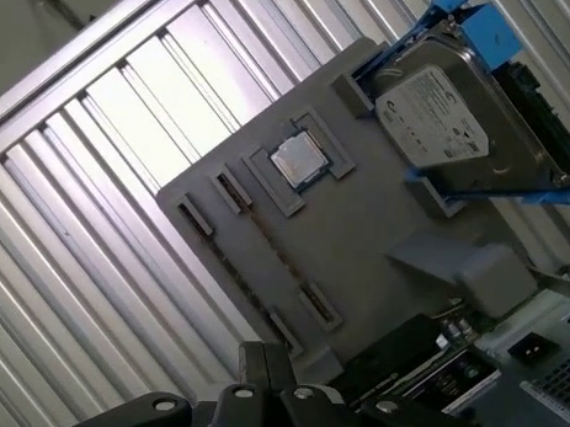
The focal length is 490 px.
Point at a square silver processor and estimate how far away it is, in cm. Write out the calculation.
Location: (299, 159)
Edge pixels: (285, 140), (313, 176)
Apparent size = sqrt((313 - 285)^2 + (176 - 140)^2) = 46 px
Physical size: about 3.3 cm
Distance = focal length * physical size / apparent size = 490 * 3.3 / 46 = 35.2 cm
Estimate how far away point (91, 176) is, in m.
0.378
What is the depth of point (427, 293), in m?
0.374
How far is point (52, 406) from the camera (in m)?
0.384
